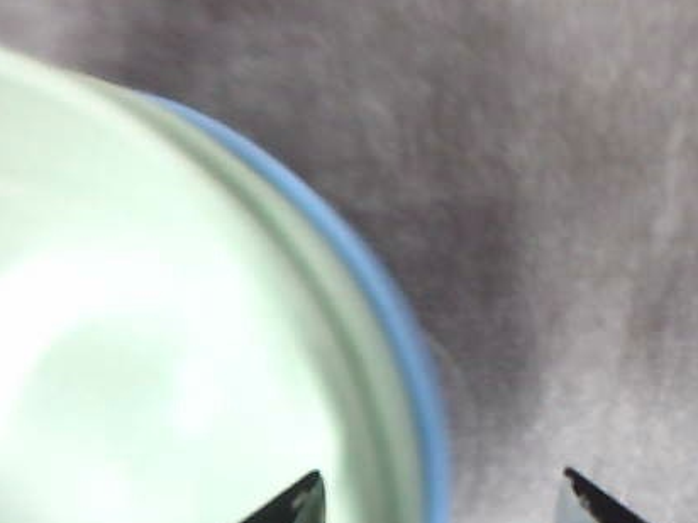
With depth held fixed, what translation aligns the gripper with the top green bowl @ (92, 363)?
78mm left and 7mm up should do it.

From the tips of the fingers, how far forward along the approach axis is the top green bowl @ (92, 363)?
42mm forward.

